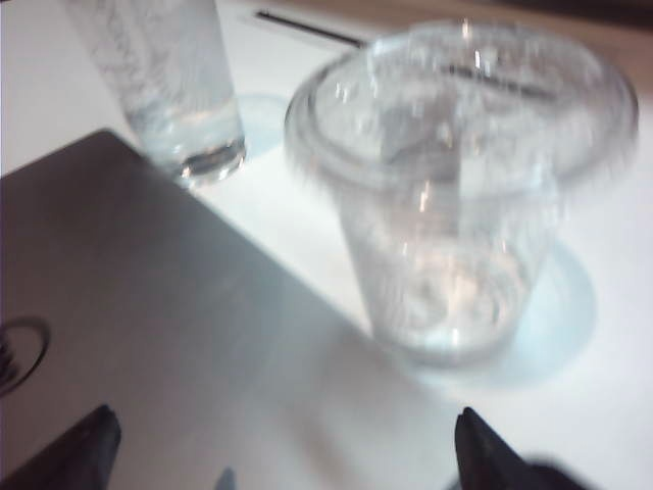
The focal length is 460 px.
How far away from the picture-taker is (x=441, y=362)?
188 mm

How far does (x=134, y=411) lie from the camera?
0.173 m

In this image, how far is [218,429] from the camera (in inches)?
6.41

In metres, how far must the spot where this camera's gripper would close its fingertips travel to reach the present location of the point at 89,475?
0.037

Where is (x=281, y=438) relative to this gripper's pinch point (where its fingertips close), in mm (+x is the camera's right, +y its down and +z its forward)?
(-8, 29, 62)

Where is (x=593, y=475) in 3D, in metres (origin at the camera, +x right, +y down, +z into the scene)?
(0.086, 0.076, 0.153)

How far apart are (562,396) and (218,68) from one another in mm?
248

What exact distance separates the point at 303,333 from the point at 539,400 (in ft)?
0.303

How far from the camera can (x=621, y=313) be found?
0.195 m

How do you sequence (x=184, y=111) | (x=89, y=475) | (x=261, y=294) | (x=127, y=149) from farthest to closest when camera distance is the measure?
(x=127, y=149) → (x=184, y=111) → (x=261, y=294) → (x=89, y=475)

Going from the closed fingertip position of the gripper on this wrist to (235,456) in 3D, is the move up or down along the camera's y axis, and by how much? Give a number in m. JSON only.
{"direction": "down", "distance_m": 0.034}

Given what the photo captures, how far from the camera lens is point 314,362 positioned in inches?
6.96

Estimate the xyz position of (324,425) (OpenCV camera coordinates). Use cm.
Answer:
(-0.3, 6.2, 15.8)

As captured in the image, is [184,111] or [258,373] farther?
[184,111]

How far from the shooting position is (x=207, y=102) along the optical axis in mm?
284

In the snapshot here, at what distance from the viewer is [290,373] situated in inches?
6.89

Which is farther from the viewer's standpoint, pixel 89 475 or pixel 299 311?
pixel 299 311

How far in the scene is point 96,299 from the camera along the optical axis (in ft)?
0.712

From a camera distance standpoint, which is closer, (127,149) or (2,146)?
(127,149)

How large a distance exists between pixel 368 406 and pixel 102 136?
0.926 feet

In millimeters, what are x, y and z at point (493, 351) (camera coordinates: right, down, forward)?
(66, 44, 191)

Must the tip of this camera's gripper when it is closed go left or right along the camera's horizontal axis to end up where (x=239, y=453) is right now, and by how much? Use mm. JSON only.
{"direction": "left", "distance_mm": 22}

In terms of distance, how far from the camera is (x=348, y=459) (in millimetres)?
149

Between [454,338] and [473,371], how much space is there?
1.5 cm

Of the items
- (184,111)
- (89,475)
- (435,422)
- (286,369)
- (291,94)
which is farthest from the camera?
(291,94)

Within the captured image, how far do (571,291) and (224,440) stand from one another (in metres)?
0.157

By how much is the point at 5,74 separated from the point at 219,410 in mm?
543
